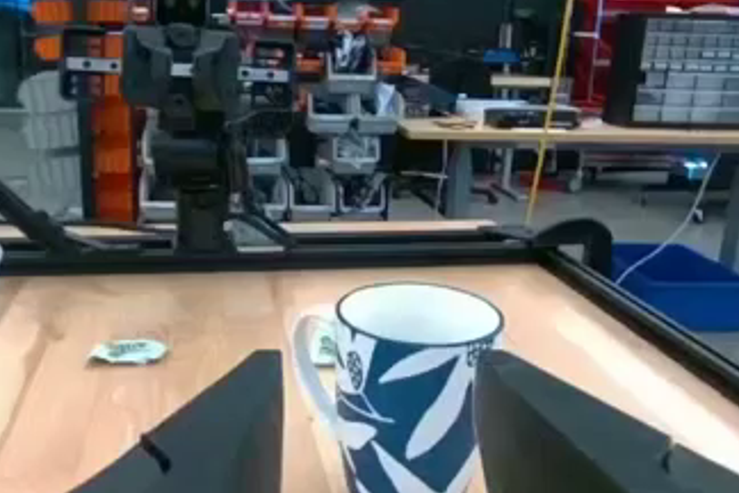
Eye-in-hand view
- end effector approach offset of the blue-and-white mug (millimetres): 203
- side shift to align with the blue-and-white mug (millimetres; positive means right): +27
